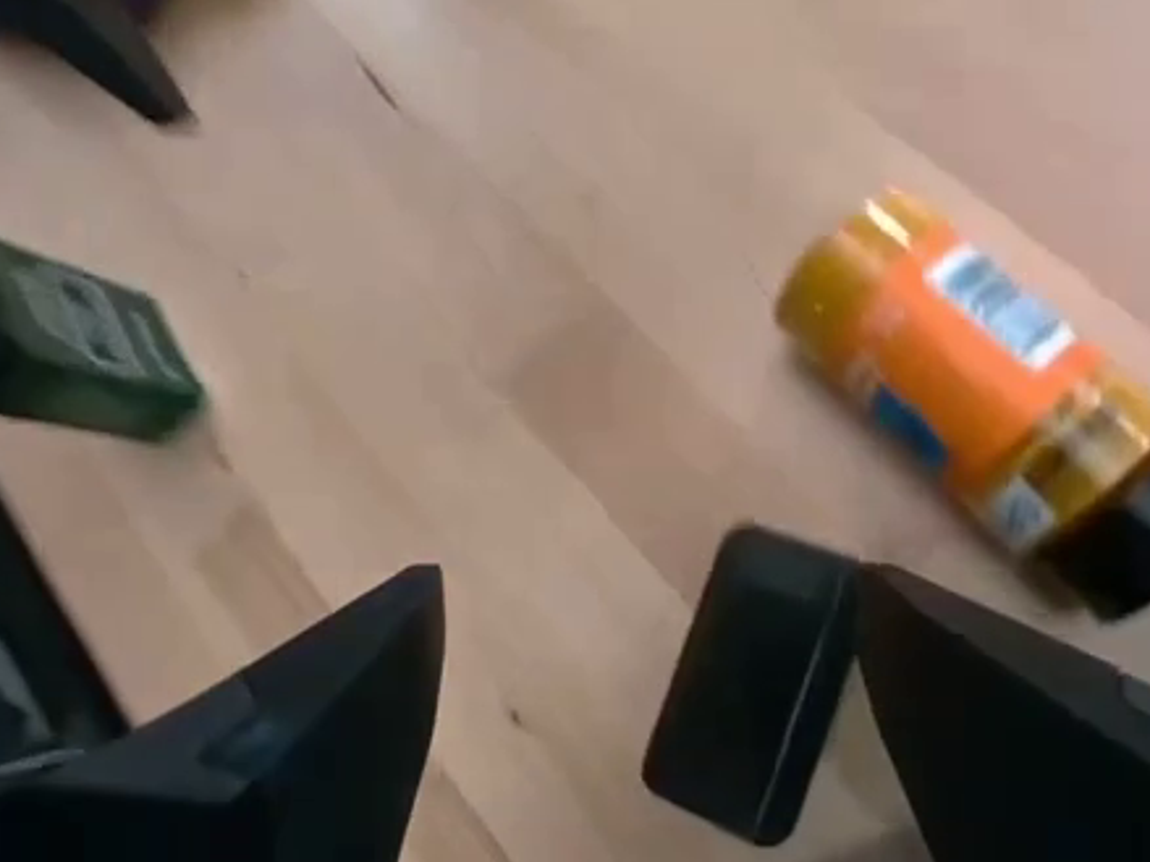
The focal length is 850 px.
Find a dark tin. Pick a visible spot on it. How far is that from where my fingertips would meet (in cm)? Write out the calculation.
Where the fingertips would meet: at (669, 592), depth ≈ 10.9 cm
Dark tin: at (750, 677), depth ≈ 17.0 cm
Ahead = object depth - fingertip depth = 17.0 - 10.9 = 6.1 cm
Right of the fingertips ≈ 2.2 cm
Down from the fingertips ≈ 2.8 cm
Total distance = √(ahead² + right² + down²) = √(6.1² + 2.2² + 2.8²) = 7.1 cm
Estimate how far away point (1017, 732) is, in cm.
7.7
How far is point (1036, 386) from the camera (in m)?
0.189
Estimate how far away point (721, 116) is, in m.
0.272
